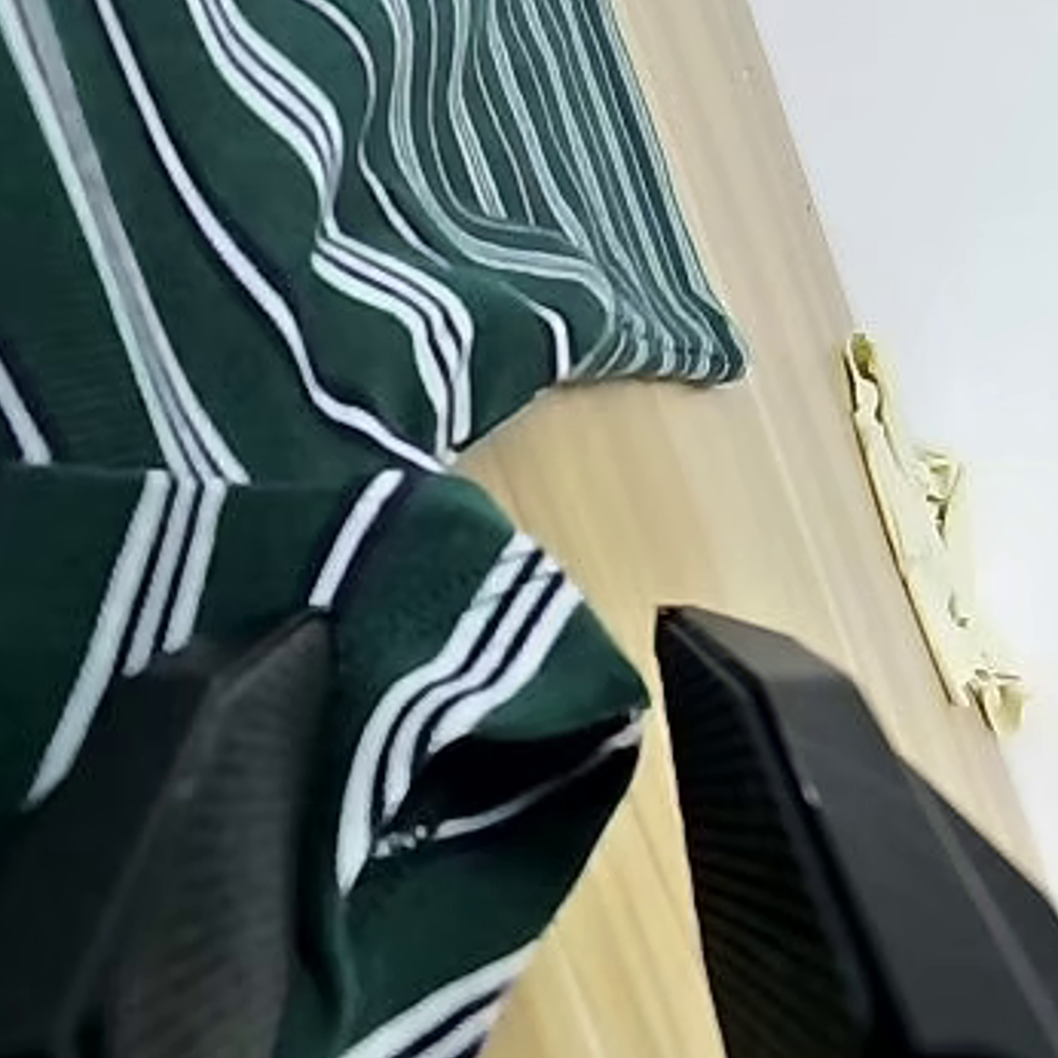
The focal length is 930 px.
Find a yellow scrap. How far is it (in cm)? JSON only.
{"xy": [931, 527], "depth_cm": 53.7}
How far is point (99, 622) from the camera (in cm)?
8.8
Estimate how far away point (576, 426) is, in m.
0.212
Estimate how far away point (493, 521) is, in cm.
12.1
